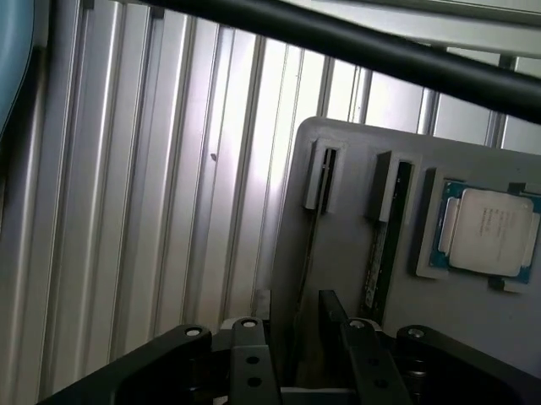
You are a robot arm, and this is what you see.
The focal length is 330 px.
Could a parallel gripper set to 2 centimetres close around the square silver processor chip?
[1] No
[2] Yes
1

